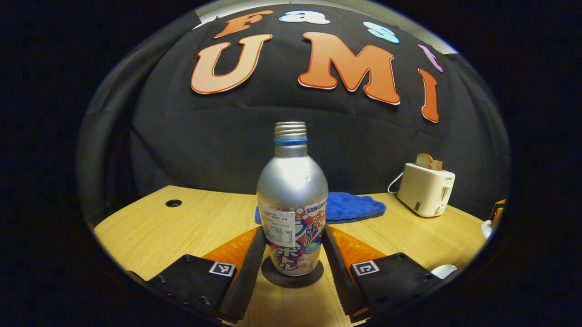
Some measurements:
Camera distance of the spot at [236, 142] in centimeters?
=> The spot at [236, 142] lies at roughly 39.5 cm from the camera.
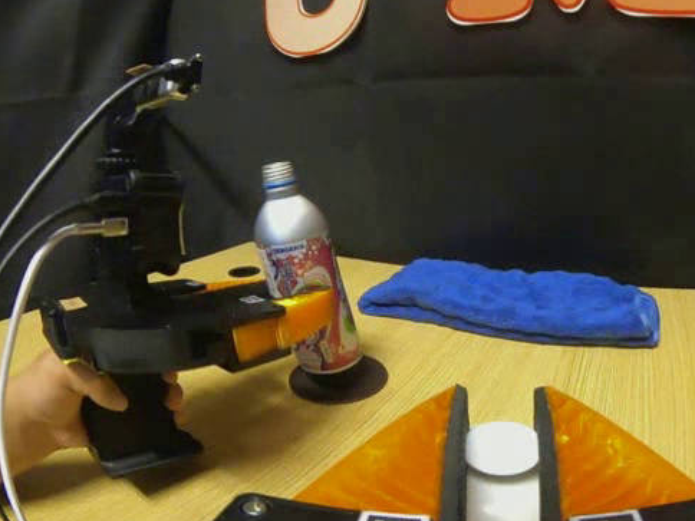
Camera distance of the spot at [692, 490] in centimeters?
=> The spot at [692, 490] lies at roughly 7.3 cm from the camera.
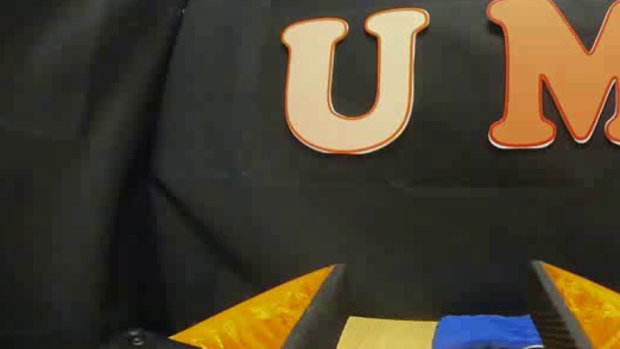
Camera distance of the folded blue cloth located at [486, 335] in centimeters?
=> The folded blue cloth located at [486, 335] lies at roughly 54.2 cm from the camera.
